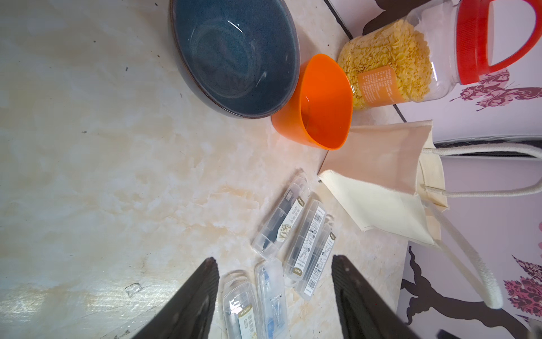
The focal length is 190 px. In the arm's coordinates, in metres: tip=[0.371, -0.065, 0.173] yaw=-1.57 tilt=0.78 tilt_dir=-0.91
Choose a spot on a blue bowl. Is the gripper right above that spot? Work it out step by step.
Blue bowl: pixel (236, 38)
Going straight down, the gripper lands at: (188, 207)
Gap right in the picture ~ 0.051 m
Gap up in the picture ~ 0.191 m
Picture right, in the arm's axes = (cos(yaw), sin(yaw)) = (cos(-1.57), sin(-1.57)) = (0.001, -1.000)
Picture up, in the arm's axes = (-sin(yaw), cos(yaw)) = (1.000, 0.001)
Move = gap right * picture right + gap up * picture up = 0.051 * (0.001, -1.000) + 0.191 * (1.000, 0.001) = (0.191, -0.051) m
Goal = tip + move = (0.371, -0.065) + (0.191, -0.051) = (0.562, -0.116) m
Distance to move = sqrt(0.191**2 + (-0.051)**2) = 0.198 m
Lined up (within 0.02 m)? 0.198 >= 0.02, so no
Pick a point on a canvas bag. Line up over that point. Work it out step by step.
Canvas bag: pixel (382, 175)
Going straight down, the gripper lands at: (188, 207)
Gap right in the picture ~ 0.245 m
Gap up in the picture ~ 0.029 m
Picture right, in the arm's axes = (cos(yaw), sin(yaw)) = (cos(-1.57), sin(-1.57)) = (0.001, -1.000)
Picture up, in the arm's axes = (-sin(yaw), cos(yaw)) = (1.000, 0.001)
Move = gap right * picture right + gap up * picture up = 0.245 * (0.001, -1.000) + 0.029 * (1.000, 0.001) = (0.029, -0.245) m
Goal = tip + move = (0.371, -0.065) + (0.029, -0.245) = (0.400, -0.310) m
Distance to move = sqrt(0.029**2 + (-0.245)**2) = 0.247 m
Lined up to begin with (within 0.02 m)? 0.247 >= 0.02, so no
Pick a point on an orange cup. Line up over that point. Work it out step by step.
Orange cup: pixel (319, 95)
Going straight down, the gripper lands at: (188, 207)
Gap right in the picture ~ 0.195 m
Gap up in the picture ~ 0.150 m
Picture right, in the arm's axes = (cos(yaw), sin(yaw)) = (cos(-1.57), sin(-1.57)) = (0.001, -1.000)
Picture up, in the arm's axes = (-sin(yaw), cos(yaw)) = (1.000, 0.001)
Move = gap right * picture right + gap up * picture up = 0.195 * (0.001, -1.000) + 0.150 * (1.000, 0.001) = (0.150, -0.195) m
Goal = tip + move = (0.371, -0.065) + (0.150, -0.195) = (0.521, -0.260) m
Distance to move = sqrt(0.150**2 + (-0.195)**2) = 0.246 m
Lined up to begin with (within 0.02 m)? 0.246 >= 0.02, so no
